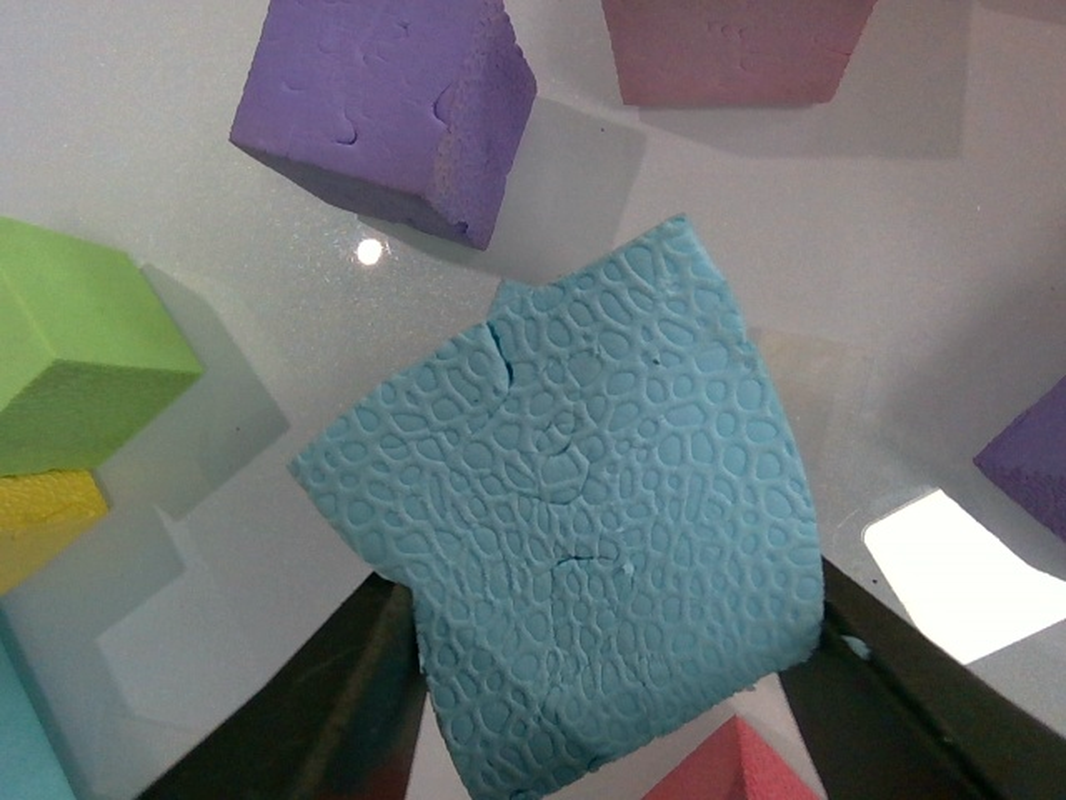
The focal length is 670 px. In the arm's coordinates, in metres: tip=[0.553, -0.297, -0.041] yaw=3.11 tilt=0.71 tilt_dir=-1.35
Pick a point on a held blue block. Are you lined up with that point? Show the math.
Held blue block: pixel (585, 534)
Spot straight below the gripper: (590, 548)
Offset right in the image ≈ 0.002 m
Offset up in the image ≈ 0.002 m
Image right, in the arm's axes = (cos(yaw), sin(yaw)) = (cos(3.11), sin(3.11)) = (-1.000, 0.032)
Image up, in the arm's axes = (-sin(yaw), cos(yaw)) = (-0.032, -1.000)
Move = offset right · image right + offset up · image up = 0.002 · (-1.000, 0.032) + 0.002 · (-0.032, -1.000) = (-0.002, -0.002) m
Target = tip + move = (0.553, -0.297) + (-0.002, -0.002) = (0.551, -0.299) m
Distance to move = √((-0.002)² + (-0.002)²) = 0.003 m
Lined up (within 0.02 m)? 0.003 < 0.02, so yes
